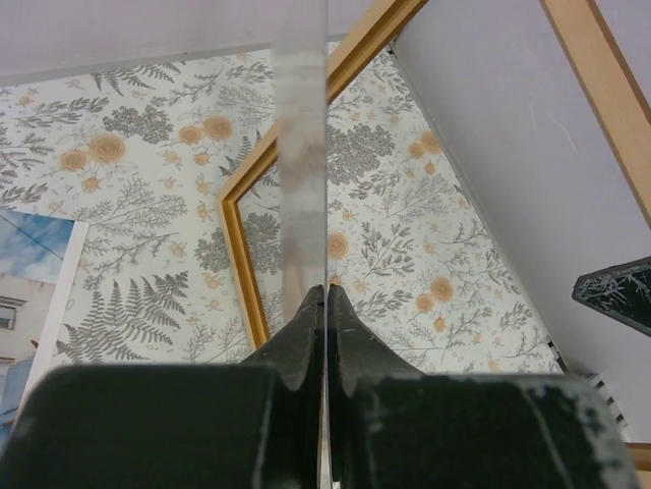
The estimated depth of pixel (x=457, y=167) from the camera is 708 millimetres.
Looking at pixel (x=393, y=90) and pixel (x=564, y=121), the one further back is pixel (x=393, y=90).
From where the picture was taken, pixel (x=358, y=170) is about 632 millimetres away.
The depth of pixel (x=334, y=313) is 115 millimetres.
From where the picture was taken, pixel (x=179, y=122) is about 555 millimetres away.
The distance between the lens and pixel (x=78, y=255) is 461 millimetres.
